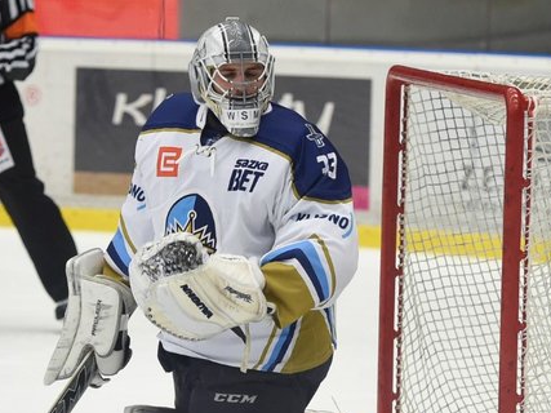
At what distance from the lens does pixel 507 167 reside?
7.08 metres

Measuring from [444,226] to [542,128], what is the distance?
35cm

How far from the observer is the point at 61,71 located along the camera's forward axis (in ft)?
56.5

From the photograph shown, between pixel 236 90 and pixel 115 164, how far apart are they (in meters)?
9.98

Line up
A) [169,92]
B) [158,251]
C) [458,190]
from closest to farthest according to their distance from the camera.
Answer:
1. [158,251]
2. [458,190]
3. [169,92]

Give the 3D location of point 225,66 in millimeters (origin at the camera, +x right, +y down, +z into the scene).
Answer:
(-85, -236, 7134)

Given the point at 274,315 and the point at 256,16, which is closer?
the point at 274,315

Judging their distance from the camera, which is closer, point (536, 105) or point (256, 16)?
point (536, 105)

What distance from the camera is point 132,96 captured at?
56.1 ft

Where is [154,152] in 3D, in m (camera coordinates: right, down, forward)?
(-0.21, -0.09, 7.42)

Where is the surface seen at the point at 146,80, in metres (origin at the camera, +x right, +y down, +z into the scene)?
(-0.52, -0.51, 17.11)

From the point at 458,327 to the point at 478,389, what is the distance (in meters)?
0.23

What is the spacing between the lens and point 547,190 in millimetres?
8697

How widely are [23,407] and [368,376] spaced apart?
1.40 meters

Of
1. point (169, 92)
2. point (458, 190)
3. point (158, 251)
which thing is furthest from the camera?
point (169, 92)

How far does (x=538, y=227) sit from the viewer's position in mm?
8008

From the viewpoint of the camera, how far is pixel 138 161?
24.6 ft

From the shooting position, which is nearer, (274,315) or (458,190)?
(274,315)

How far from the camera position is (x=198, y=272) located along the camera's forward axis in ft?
21.8

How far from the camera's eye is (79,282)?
24.3 feet

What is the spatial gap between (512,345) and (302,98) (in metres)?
9.76

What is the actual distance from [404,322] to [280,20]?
9.63 meters

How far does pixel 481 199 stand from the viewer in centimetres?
994
